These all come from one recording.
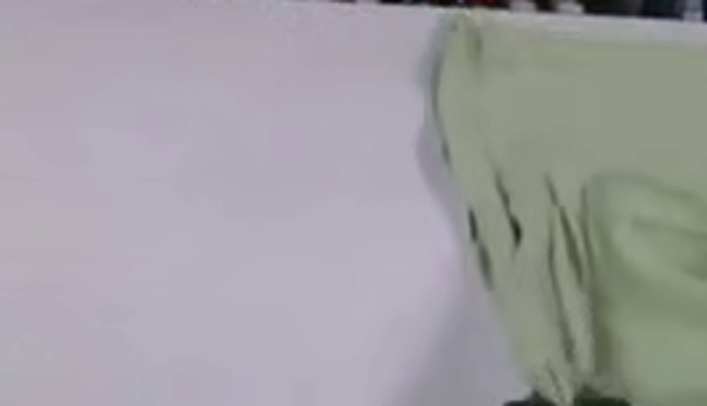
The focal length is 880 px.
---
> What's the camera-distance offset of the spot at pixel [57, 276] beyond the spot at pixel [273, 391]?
1.8 inches, approximately.
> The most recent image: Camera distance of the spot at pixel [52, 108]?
Roughly 15.8 inches.
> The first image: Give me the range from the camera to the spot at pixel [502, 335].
It's 10.7 inches away.
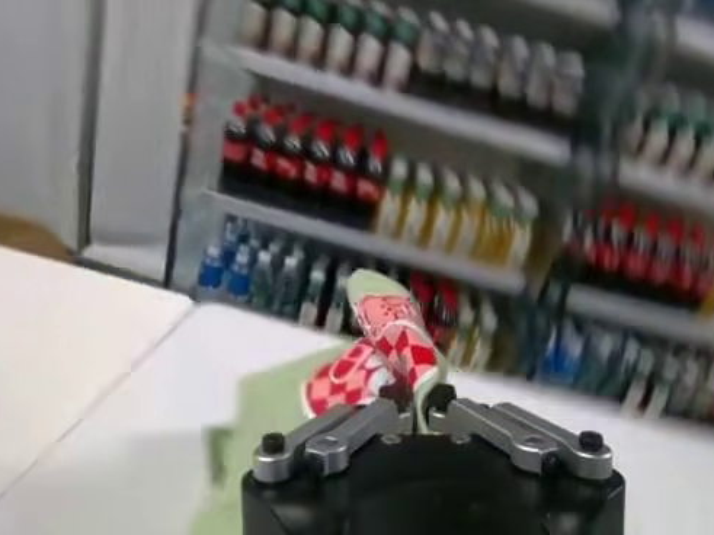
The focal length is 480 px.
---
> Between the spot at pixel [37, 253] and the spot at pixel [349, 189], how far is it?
Best guess: 54.7 inches.
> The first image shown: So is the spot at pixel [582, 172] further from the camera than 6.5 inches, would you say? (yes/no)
Yes.
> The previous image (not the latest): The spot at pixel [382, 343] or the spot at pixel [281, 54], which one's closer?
The spot at pixel [382, 343], I think.
